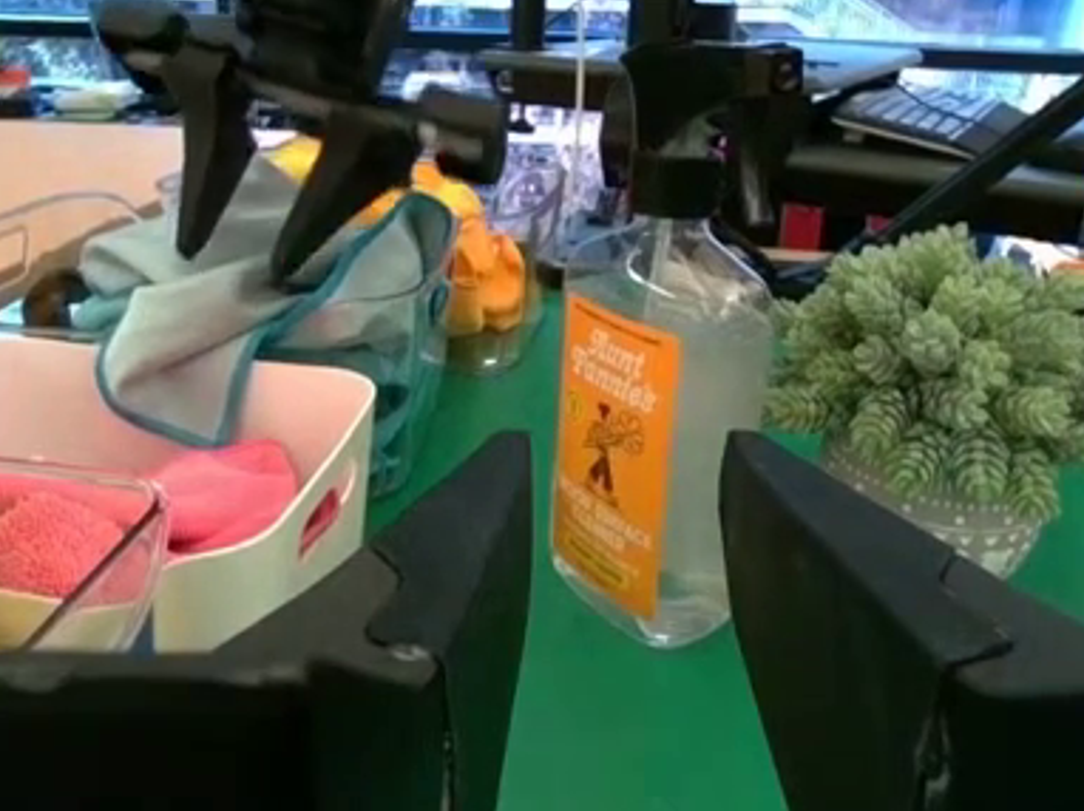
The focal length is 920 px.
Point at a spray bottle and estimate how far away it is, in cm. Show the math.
Pixel: (668, 324)
Endpoints: (630, 634), (701, 42)
Size in the image = √((701 − 630)² + (634 − 42)²) = 596 px
Physical size ≈ 21.9 cm
Depth = focal length × physical size / size in the image = 920 × 21.9 / 596 = 33.8 cm
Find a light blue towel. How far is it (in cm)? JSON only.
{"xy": [202, 319], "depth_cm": 38.0}
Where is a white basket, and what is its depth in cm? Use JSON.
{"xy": [7, 398], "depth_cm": 40.1}
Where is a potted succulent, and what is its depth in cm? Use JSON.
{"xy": [966, 389], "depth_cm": 33.2}
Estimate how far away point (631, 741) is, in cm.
30.9
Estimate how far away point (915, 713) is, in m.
0.06
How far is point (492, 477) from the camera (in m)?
0.09
